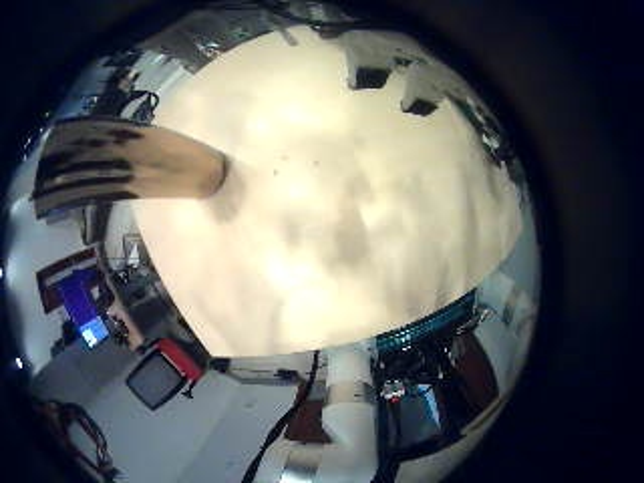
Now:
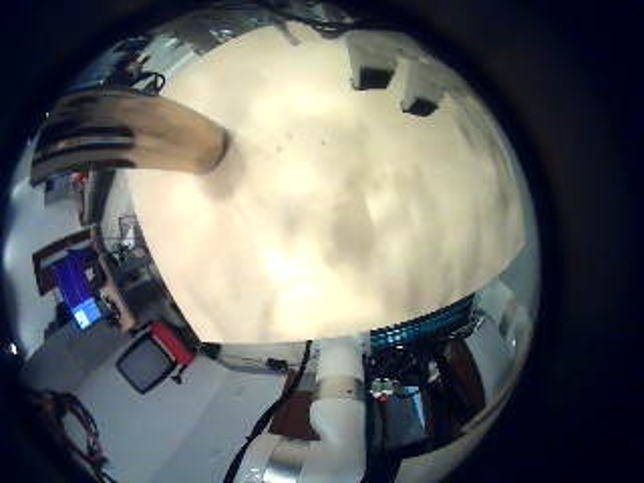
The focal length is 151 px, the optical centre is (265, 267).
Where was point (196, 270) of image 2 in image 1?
[203, 288]
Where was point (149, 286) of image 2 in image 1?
[156, 303]
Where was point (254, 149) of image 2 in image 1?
[254, 168]
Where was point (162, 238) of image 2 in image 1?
[168, 258]
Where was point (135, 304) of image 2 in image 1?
[143, 322]
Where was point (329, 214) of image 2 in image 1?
[326, 229]
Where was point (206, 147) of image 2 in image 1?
[206, 173]
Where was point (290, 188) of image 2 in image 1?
[288, 207]
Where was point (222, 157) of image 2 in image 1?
[223, 181]
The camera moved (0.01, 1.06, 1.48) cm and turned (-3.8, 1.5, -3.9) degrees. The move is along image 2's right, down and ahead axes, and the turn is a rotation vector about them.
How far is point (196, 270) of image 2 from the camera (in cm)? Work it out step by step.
Match in image 1: (203, 288)
Lens distortion: small
With the camera's turn undone = (203, 288) rotated by (3.8, -1.5, 3.9) degrees = (198, 274)
Parallax in y = 274 - 270 = 4 px, too small to triangulate
Depth ≈ 34.6 cm
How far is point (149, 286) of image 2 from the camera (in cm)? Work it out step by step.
Match in image 1: (156, 303)
Lens distortion: too large to triangulate
Depth ≈ 192.6 cm
